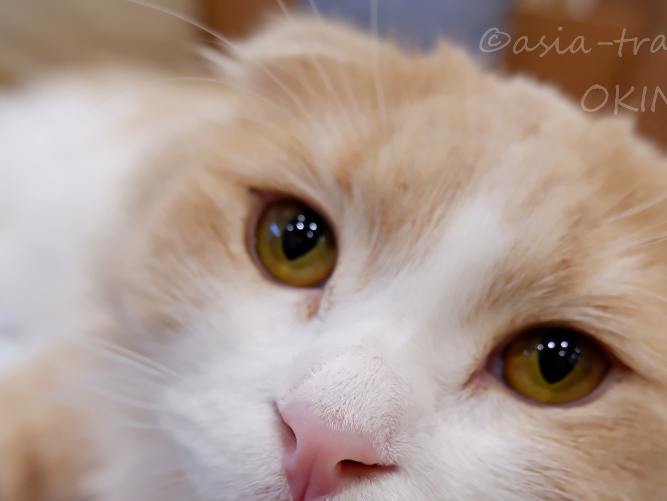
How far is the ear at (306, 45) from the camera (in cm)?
17.4
